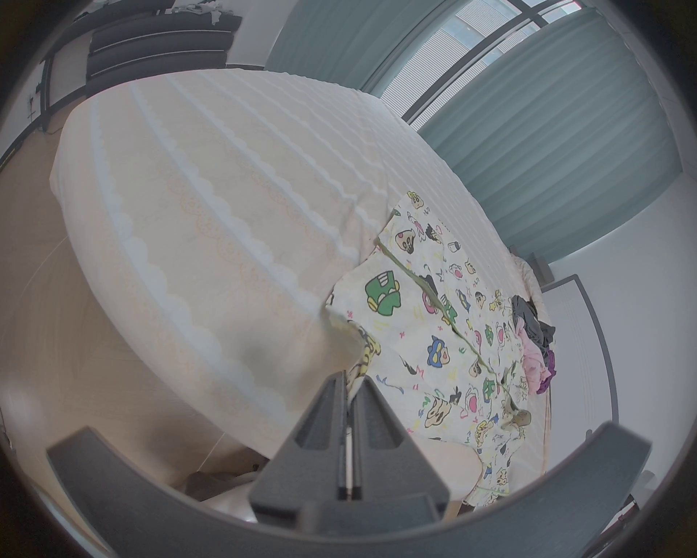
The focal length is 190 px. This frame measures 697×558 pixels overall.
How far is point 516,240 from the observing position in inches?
53.76

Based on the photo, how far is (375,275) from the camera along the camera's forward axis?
20.3cm

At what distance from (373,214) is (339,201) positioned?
0.057 meters

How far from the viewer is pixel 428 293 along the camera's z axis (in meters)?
0.252

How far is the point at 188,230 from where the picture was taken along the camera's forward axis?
121mm

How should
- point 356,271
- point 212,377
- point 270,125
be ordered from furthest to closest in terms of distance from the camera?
point 270,125
point 356,271
point 212,377

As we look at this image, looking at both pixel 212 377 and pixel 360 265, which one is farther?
pixel 360 265

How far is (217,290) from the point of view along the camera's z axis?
12.1cm

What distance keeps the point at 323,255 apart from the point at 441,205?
18.58 inches

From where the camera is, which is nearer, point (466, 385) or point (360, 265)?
point (360, 265)

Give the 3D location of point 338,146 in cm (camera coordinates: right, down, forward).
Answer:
(-1.7, -25.0, 31.2)

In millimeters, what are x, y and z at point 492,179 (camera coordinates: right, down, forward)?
(1147, -790, 1157)

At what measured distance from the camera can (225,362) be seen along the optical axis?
0.109 meters

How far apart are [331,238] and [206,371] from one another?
0.167 m

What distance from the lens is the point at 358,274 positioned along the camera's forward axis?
0.194 metres

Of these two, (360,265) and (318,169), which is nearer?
(360,265)

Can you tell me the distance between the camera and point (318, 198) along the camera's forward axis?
219 mm

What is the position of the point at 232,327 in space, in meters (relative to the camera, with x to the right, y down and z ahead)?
(-0.081, 0.034, 0.118)

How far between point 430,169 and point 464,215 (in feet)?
0.742

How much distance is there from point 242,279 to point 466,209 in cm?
89.9

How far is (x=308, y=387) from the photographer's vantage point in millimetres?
129

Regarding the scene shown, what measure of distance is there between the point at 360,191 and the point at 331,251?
0.140 meters

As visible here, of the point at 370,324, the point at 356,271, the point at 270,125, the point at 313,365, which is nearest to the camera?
the point at 313,365
